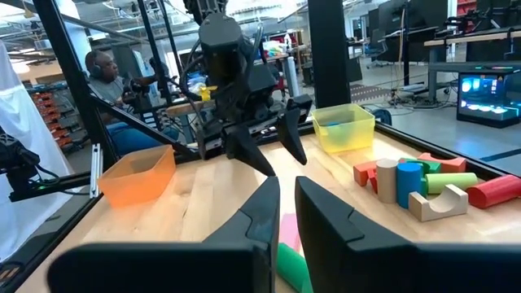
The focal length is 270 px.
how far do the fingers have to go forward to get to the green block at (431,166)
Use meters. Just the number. 0.280
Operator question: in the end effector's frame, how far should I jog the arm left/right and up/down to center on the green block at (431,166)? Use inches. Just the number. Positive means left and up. (-10.1, -4.7)
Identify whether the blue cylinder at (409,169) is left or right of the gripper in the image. right
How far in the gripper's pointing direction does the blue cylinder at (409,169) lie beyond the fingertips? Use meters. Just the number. 0.232
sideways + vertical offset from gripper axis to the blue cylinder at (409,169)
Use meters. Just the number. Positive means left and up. (-0.194, -0.101)
